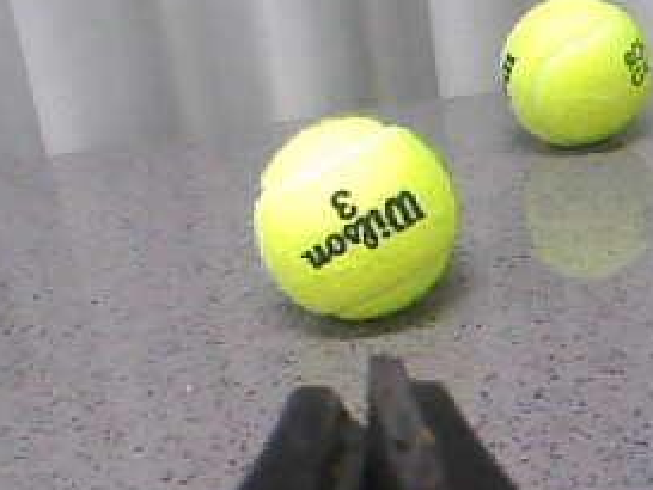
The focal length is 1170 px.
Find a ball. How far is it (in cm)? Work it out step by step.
Position in the image: (355, 213)
Endpoints: (254, 218), (455, 218)
Size in pixels = 455 - 254 = 201 px
Actual size ~ 6.6 cm
Depth = focal length * actual size / size in pixels = 1170 * 6.6 / 201 = 38.4 cm
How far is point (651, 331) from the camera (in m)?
0.36
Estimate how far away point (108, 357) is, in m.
0.40
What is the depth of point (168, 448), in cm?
33.6
